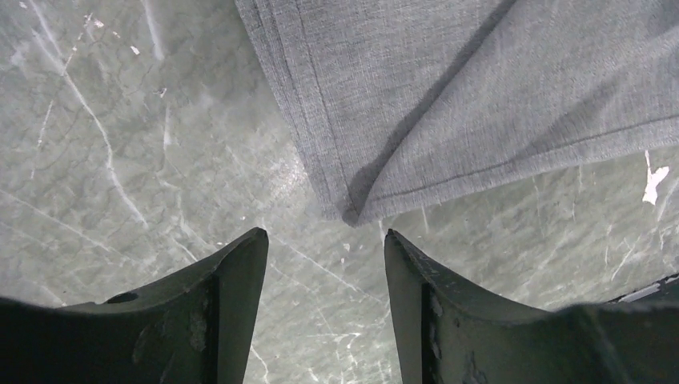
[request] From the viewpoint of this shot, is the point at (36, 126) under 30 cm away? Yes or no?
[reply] Yes.
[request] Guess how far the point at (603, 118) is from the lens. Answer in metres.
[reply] Around 0.184 m.
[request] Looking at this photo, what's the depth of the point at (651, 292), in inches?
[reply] Around 12.1 in.
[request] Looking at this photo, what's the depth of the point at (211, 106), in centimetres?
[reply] Around 17.3 cm.
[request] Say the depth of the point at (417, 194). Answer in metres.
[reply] Around 0.189 m.
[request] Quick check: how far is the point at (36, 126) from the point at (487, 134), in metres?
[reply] Around 0.231 m.
